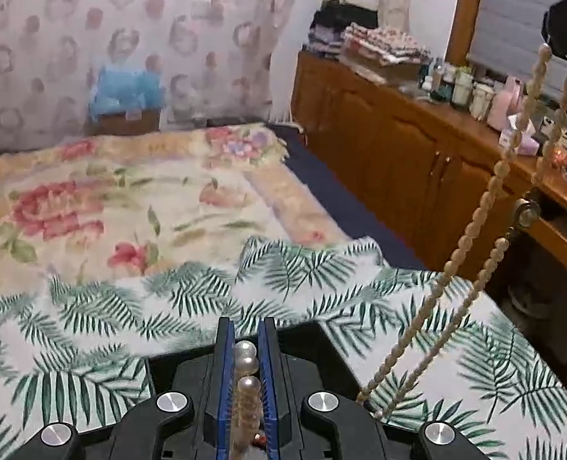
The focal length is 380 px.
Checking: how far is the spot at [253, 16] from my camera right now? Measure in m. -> About 1.78 meters
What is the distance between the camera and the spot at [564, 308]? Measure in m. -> About 1.20 meters
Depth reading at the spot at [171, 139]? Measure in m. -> About 1.26 meters
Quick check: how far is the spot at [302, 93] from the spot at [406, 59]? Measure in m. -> About 0.75 meters
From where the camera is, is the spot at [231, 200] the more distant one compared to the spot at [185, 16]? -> Nope
